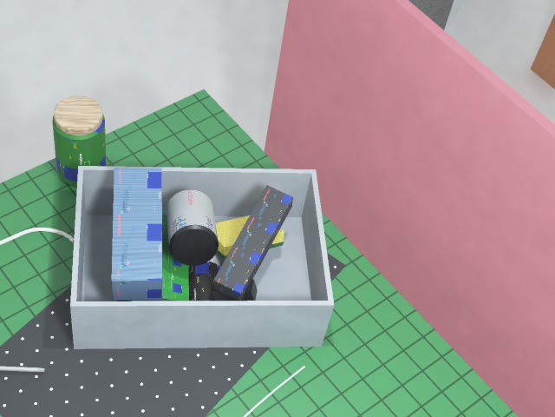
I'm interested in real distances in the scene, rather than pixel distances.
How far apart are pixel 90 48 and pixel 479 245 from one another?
1882mm

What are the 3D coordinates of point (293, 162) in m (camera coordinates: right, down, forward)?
(0.034, -0.099, 2.101)

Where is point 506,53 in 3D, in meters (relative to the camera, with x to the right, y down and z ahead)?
(0.807, -0.545, 3.447)

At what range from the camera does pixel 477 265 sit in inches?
68.67

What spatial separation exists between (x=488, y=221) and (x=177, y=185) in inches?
20.86

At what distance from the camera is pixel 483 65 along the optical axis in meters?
1.53

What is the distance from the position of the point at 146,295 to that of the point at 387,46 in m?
0.60

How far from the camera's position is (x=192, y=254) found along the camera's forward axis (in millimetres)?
1471

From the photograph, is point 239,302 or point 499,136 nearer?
point 239,302

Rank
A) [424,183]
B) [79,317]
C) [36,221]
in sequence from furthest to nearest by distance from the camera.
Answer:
1. [424,183]
2. [36,221]
3. [79,317]

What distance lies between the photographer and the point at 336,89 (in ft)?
6.07

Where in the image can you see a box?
(137, 234)

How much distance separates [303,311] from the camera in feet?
4.75

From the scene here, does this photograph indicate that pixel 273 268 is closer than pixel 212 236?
No

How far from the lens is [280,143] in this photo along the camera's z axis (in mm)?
2111

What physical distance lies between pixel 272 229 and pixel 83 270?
0.32 metres

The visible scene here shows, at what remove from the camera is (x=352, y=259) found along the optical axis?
1.65 metres

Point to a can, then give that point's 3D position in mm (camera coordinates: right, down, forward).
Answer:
(192,228), at (-126, 29, 1447)

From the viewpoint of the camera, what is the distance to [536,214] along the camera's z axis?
5.123 feet
